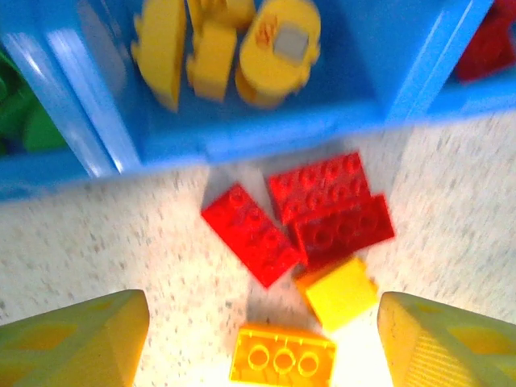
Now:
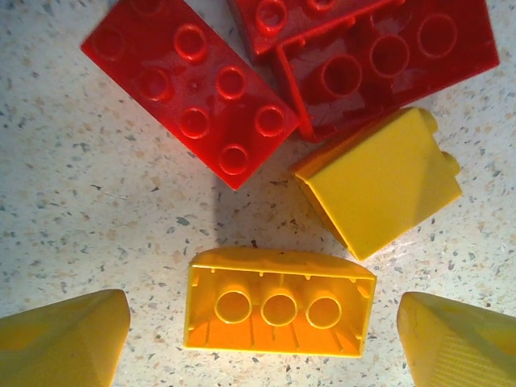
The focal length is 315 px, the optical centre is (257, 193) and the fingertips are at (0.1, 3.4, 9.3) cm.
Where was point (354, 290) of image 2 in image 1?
[325, 353]
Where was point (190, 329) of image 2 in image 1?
[234, 369]
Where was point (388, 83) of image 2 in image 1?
[344, 241]
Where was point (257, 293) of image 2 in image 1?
[272, 351]
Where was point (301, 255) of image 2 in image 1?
[295, 330]
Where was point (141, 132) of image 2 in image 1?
[213, 253]
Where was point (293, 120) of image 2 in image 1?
[299, 256]
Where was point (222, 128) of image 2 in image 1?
[263, 258]
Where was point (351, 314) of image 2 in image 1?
[322, 367]
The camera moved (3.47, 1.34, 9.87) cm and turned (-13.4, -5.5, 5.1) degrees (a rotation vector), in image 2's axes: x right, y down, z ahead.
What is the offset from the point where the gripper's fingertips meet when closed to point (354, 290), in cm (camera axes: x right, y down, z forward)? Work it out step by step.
Same point in image 1: (325, 353)
Lens distortion: small, but the parallax is too slight for a reliable depth
Estimated depth ≈ 11.0 cm
Right of the camera = (x − centre x) × depth / focal length = (354 − 257) × 11.0 / 315 = 3.4 cm
Down from the camera = (y − centre y) × depth / focal length = (290 − 193) × 11.0 / 315 = 3.4 cm
From the fingertips = (right, down, depth) − fingertips = (3.4, 3.4, 11.0) − (0.1, 3.4, 9.3) = (3.3, 0.0, 1.7) cm
Would closing now pinch that exact spot? no
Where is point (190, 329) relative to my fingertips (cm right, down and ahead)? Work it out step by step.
Same point in image 1: (234, 369)
Lens distortion: small
Corrected for the turn = (234, 369) rotated by (13.4, 5.5, -5.1) degrees = (276, 282)
Shift in x = 276 − 190 = 86 px
Pixels from centre = 276 − 257 = 19 px
Depth = (focal length × move right − pixels from centre × move ahead) / shift = (315 × 3.47 − 19 × 9.87) / 86 = (1093.05 − 187.53) / 86 = 905.52 / 86 = 10.5 cm
Right of the camera = (x − centre x) × depth / focal length = (190 − 257) × 10.5 / 315 = -2.2 cm
Down from the camera = (y − centre y) × depth / focal length = (329 − 193) × 10.5 / 315 = 4.5 cm
From the fingertips = (right, down, depth) − fingertips = (-2.2, 4.5, 10.5) − (0.1, 3.4, 9.3) = (-2.3, 1.1, 1.2) cm
Would closing now pinch that exact spot? maybe
